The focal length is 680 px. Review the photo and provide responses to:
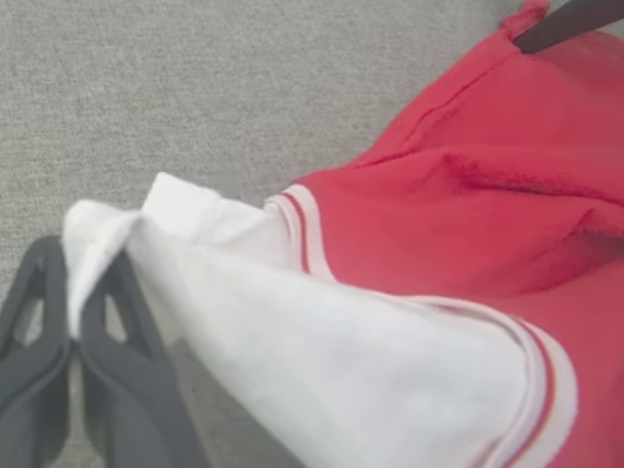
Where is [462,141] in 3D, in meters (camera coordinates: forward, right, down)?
(0.295, 0.057, -0.038)

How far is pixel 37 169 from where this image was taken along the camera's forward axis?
0.683ft

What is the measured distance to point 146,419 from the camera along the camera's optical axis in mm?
71

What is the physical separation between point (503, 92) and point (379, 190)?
99mm

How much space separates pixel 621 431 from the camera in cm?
23.2

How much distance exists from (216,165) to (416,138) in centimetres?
8.5

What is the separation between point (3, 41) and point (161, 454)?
8.51 inches

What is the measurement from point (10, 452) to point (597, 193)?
0.821 feet

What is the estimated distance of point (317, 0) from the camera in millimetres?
330

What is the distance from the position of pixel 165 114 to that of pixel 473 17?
19.2 centimetres

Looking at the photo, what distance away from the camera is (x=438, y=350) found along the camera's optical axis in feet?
0.465

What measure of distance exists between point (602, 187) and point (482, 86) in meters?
0.071

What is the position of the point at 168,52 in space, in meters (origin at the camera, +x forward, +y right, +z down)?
(0.265, -0.055, -0.073)

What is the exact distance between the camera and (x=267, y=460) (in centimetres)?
19.3

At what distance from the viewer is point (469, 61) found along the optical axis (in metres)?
0.332

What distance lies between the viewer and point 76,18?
257 millimetres

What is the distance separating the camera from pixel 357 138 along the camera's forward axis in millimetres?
277

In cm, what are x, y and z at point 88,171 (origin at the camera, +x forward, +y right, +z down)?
(21.6, -7.2, -2.1)
